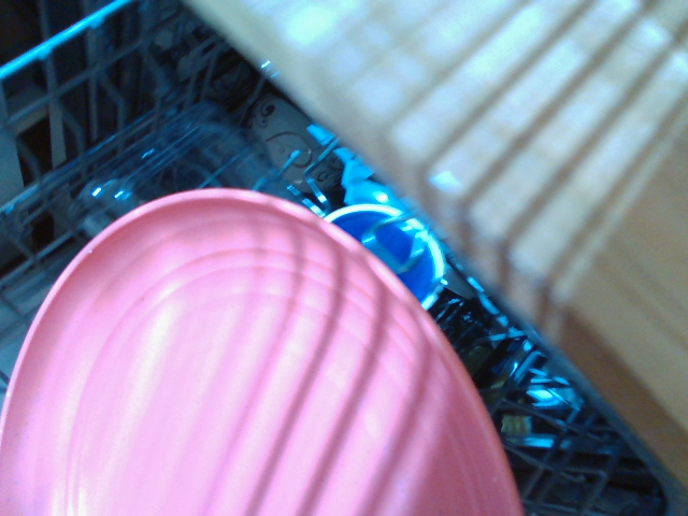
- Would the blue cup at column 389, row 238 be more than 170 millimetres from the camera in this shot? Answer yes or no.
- Yes.
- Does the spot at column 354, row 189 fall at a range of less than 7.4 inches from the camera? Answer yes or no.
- No.
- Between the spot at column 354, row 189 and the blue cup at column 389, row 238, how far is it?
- Around 73 millimetres.
